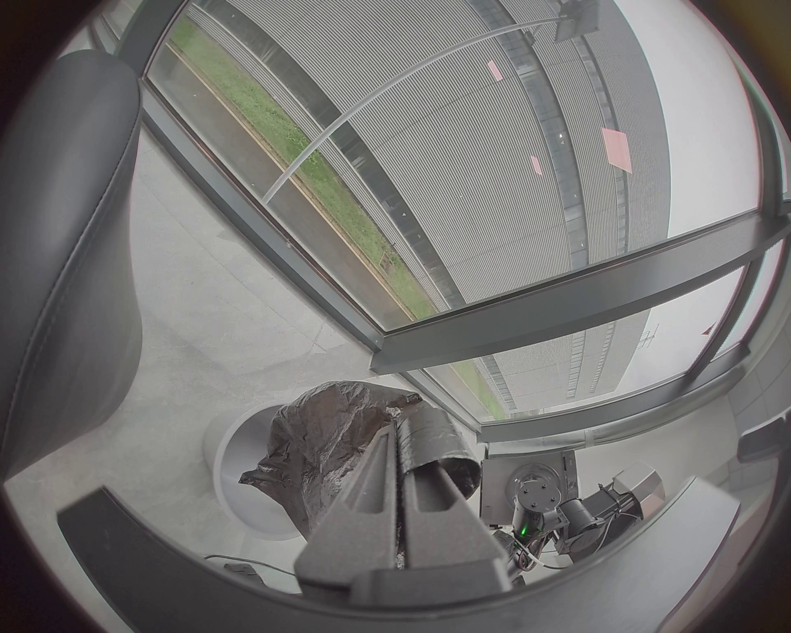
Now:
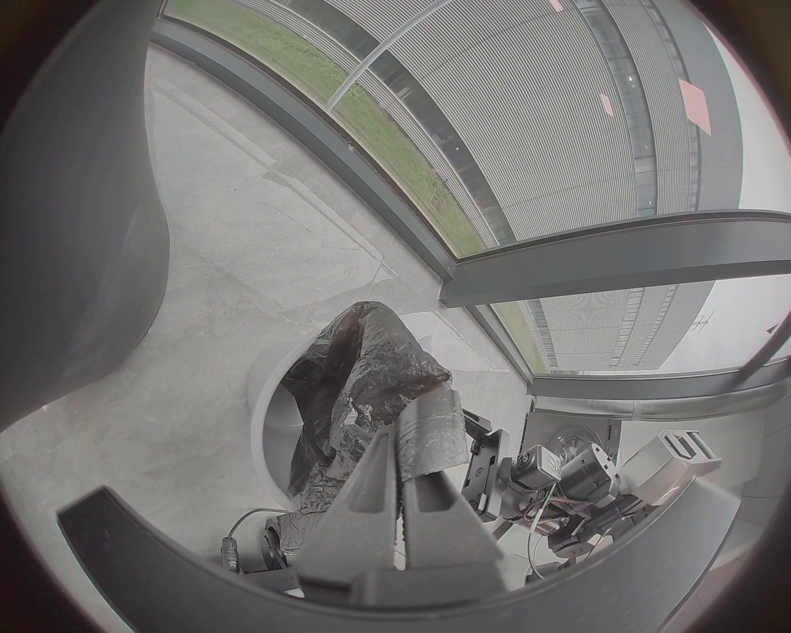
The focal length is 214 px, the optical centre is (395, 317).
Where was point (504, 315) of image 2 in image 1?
[440, 376]
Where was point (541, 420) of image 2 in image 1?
[496, 465]
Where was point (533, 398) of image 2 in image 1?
[486, 445]
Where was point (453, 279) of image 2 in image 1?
[382, 350]
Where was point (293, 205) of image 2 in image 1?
[239, 297]
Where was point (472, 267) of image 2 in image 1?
[401, 337]
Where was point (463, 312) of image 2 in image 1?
[396, 377]
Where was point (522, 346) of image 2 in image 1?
[461, 399]
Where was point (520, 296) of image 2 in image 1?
[436, 362]
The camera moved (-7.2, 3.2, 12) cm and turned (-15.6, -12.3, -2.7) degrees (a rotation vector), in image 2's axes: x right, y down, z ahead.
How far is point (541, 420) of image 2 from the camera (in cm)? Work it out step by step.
Same point in image 1: (496, 465)
Lens distortion: too large to triangulate
Depth ≈ 149.1 cm
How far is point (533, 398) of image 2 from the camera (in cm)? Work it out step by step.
Same point in image 1: (486, 445)
Lens distortion: too large to triangulate
Depth ≈ 172.0 cm
